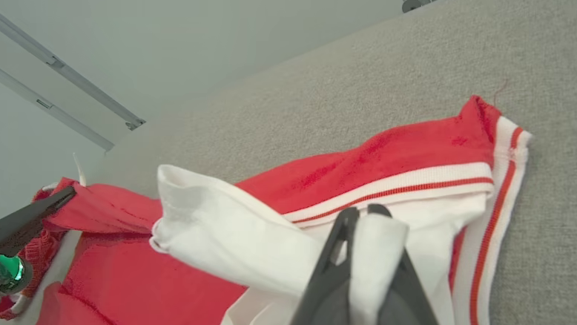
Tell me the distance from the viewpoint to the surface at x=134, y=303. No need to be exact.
11in

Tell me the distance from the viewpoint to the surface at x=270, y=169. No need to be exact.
11in

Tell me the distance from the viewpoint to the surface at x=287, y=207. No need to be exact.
9in

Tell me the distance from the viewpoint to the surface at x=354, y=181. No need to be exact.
8in

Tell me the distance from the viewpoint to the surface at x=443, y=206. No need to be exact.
6in

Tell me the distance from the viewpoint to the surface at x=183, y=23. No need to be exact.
34in

